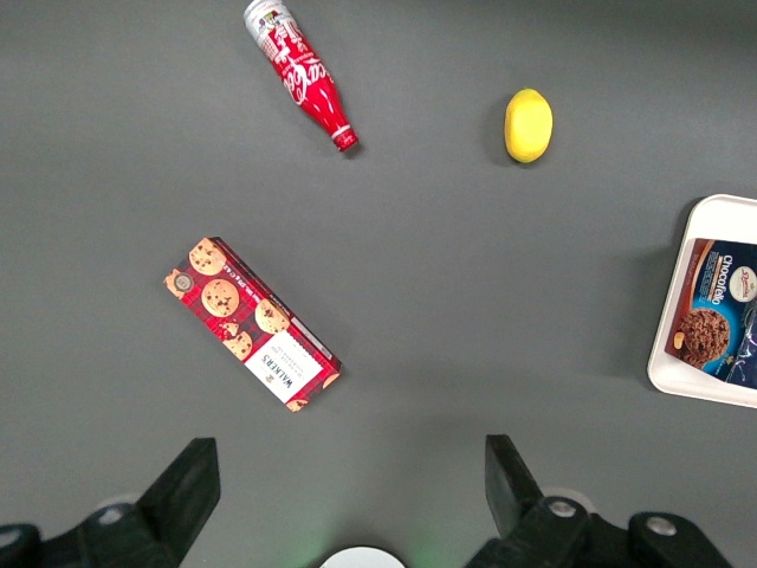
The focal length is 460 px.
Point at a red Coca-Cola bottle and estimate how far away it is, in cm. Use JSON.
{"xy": [298, 73], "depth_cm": 48.8}
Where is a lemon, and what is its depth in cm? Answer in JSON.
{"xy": [529, 124], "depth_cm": 50.3}
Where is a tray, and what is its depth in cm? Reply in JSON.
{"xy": [712, 213], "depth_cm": 55.8}
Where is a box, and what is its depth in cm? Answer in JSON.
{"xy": [718, 312], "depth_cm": 49.6}
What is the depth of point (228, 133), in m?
0.540
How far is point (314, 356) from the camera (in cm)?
55.5
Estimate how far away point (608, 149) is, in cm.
54.7
